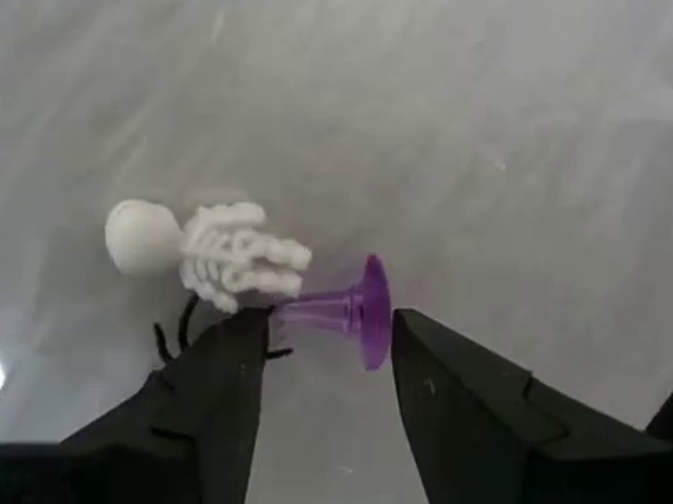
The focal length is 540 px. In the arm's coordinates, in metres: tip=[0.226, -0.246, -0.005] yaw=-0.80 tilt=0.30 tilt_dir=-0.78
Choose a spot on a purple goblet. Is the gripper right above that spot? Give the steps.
Purple goblet: pixel (343, 311)
Spot straight below the gripper: (327, 331)
Error right in the picture ≈ 0.001 m
Error up in the picture ≈ 0.006 m
Picture right, in the arm's axes = (cos(yaw), sin(yaw)) = (cos(-0.80), sin(-0.80)) = (0.697, -0.717)
Picture up, in the arm's axes = (-sin(yaw), cos(yaw)) = (0.717, 0.697)
Move = error right · picture right + error up · picture up = 0.001 · (0.697, -0.717) + 0.006 · (0.717, 0.697) = (0.005, 0.003) m
Target = tip + move = (0.226, -0.246) + (0.005, 0.003) = (0.231, -0.243) m
Length of the move = √(0.005² + 0.003²) = 0.006 m
Lined up (within 0.02 m)? 0.006 < 0.02, so yes
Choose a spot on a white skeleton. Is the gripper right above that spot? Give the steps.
White skeleton: pixel (209, 249)
Spot straight below the gripper: (327, 331)
Error right in the picture ≈ -0.024 m
Error up in the picture ≈ 0.023 m
Picture right, in the arm's axes = (cos(yaw), sin(yaw)) = (cos(-0.80), sin(-0.80)) = (0.697, -0.717)
Picture up, in the arm's axes = (-sin(yaw), cos(yaw)) = (0.717, 0.697)
Move = error right · picture right + error up · picture up = -0.024 · (0.697, -0.717) + 0.023 · (0.717, 0.697) = (0.000, 0.033) m
Target = tip + move = (0.226, -0.246) + (0.000, 0.033) = (0.226, -0.213) m
Length of the move = √(0.000² + 0.033²) = 0.033 m
Lined up (within 0.02 m)? 0.033 ≥ 0.02, so no
